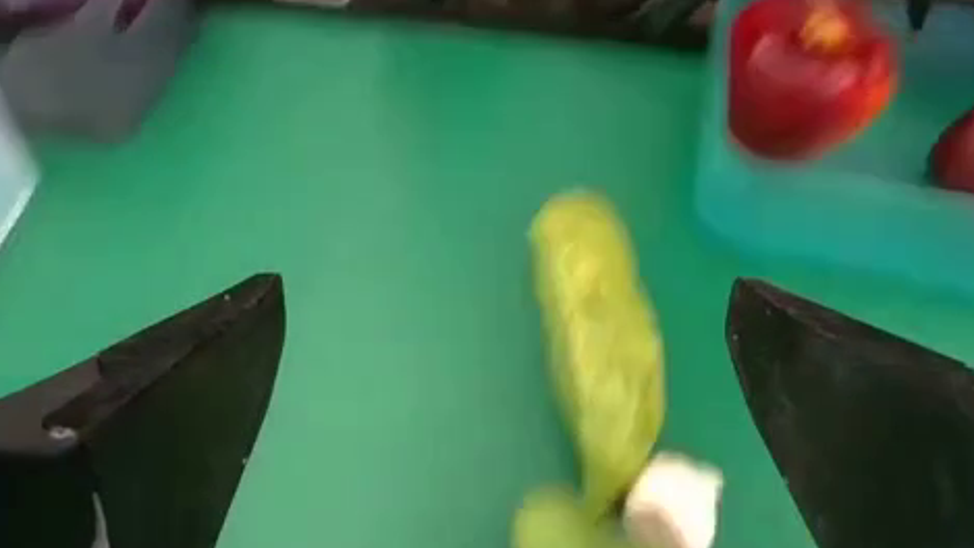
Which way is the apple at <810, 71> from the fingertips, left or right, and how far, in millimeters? 145 mm to the right.
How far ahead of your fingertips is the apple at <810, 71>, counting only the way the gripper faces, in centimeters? Approximately 19.1 cm.
